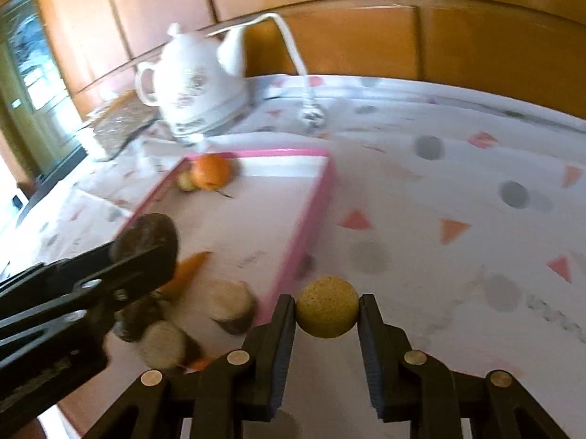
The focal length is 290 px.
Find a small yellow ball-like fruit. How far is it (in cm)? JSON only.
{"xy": [327, 303], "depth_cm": 11.1}
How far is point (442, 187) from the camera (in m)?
0.249
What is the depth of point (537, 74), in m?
0.277
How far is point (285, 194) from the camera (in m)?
0.266
